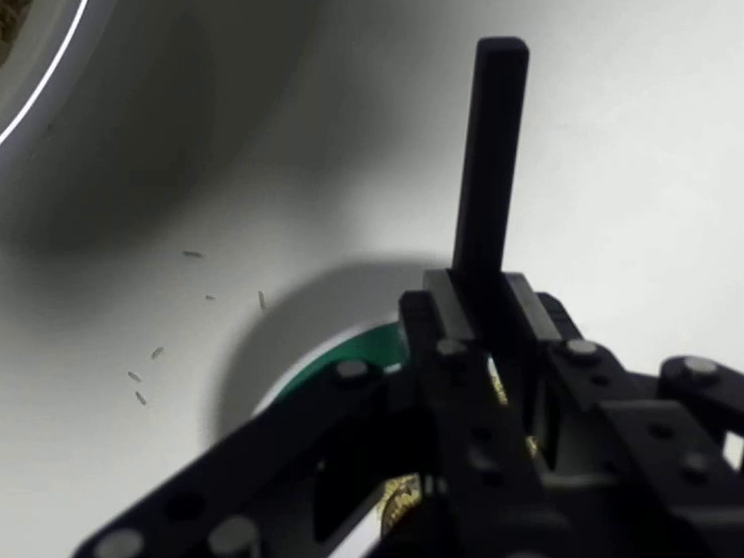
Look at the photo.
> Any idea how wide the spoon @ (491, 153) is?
1.1 cm wide.
